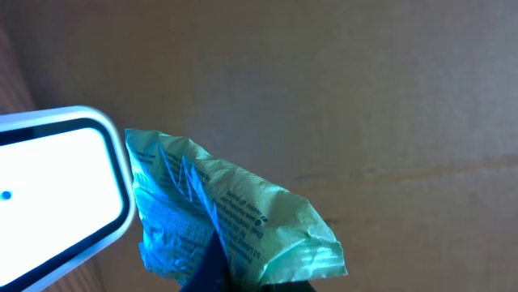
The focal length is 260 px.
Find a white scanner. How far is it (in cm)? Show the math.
Position in the image: (56, 186)
Endpoints: (67, 107), (67, 272)
Size in the image = 272 - 107 = 165 px
True size ≈ 8.9 cm
Distance = focal length · true size / size in the image = 260 · 8.9 / 165 = 14.0 cm
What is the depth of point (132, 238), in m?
0.262
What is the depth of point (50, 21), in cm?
22.3
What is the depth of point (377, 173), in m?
0.226
